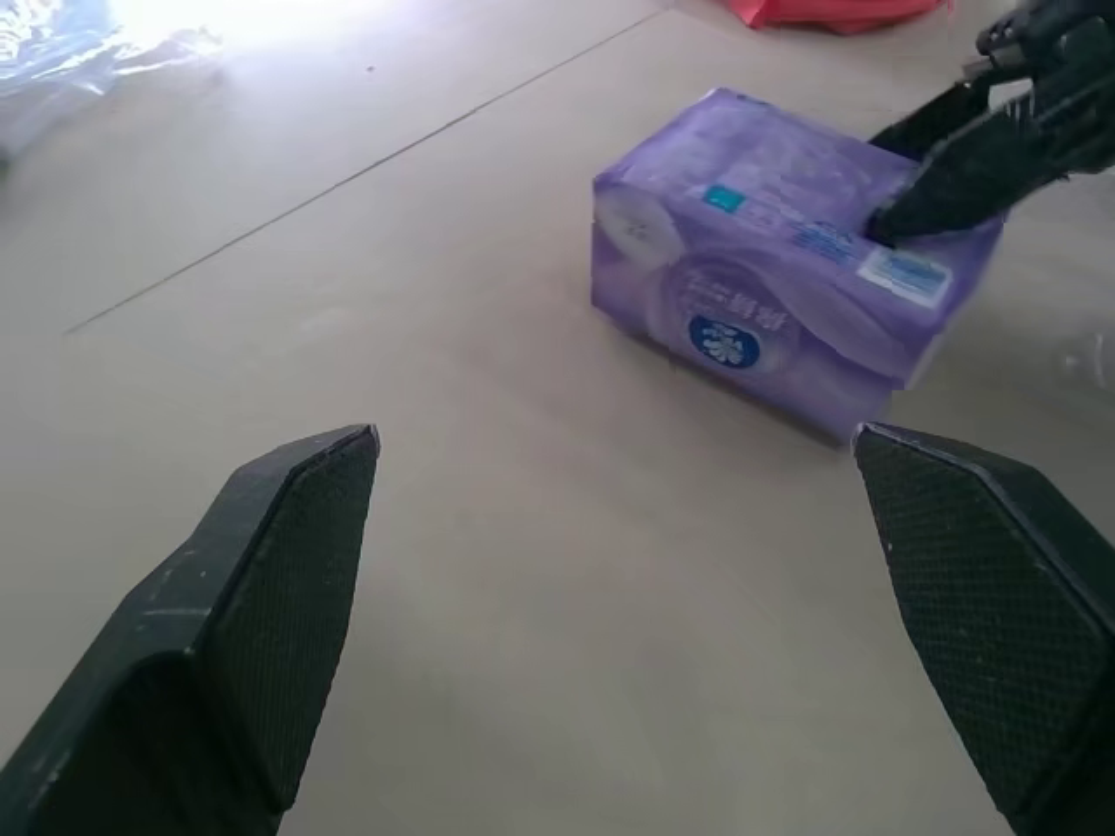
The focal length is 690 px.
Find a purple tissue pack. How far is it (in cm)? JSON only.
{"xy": [734, 256], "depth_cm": 21.5}
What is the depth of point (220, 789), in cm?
6.1
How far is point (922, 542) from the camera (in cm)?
8.4
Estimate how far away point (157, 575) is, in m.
0.06
